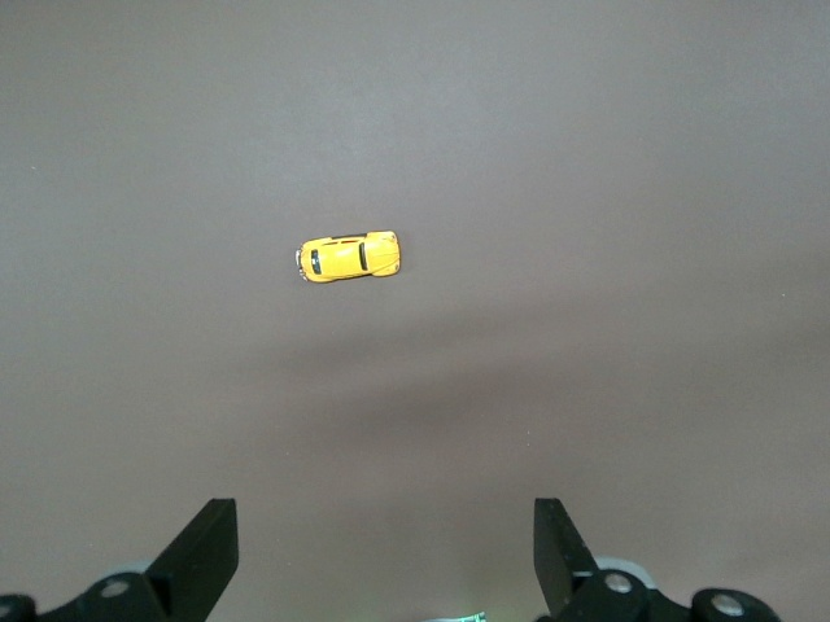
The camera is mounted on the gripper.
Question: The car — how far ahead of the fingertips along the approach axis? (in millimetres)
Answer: 374 millimeters along the approach axis.

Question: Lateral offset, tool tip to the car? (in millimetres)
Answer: Roughly 63 millimeters to the left.

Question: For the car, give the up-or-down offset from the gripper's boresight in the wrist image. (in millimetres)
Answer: Looks like 92 millimeters up.

